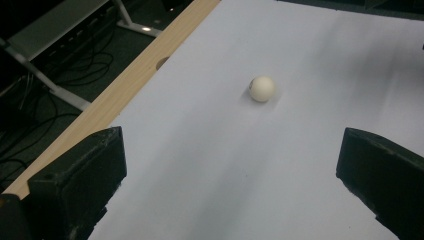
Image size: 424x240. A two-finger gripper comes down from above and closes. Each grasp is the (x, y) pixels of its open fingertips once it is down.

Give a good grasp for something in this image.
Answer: [[243, 94], [280, 95]]

